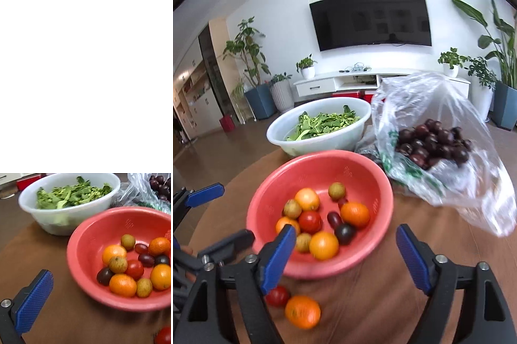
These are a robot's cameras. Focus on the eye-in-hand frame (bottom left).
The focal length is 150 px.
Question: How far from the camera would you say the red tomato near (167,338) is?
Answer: 13.7 centimetres.

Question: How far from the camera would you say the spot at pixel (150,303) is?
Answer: 14.1 centimetres.

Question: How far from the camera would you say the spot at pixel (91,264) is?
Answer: 23.8 centimetres.

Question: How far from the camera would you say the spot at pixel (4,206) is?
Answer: 154.9 centimetres.

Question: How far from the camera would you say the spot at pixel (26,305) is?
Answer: 8.1 centimetres.

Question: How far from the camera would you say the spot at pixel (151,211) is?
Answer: 24.2 centimetres.

